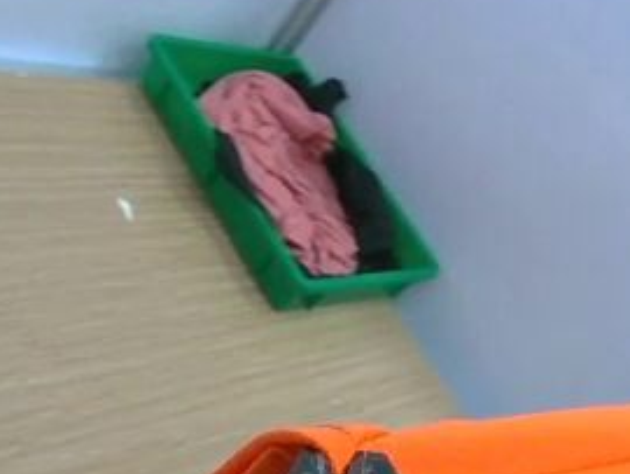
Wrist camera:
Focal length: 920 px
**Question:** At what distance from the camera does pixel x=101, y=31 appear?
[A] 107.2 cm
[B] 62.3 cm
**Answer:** A

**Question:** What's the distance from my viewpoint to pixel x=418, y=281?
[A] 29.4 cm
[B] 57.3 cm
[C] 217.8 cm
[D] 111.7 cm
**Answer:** D

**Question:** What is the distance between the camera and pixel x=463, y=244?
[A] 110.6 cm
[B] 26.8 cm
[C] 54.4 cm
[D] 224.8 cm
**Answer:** A

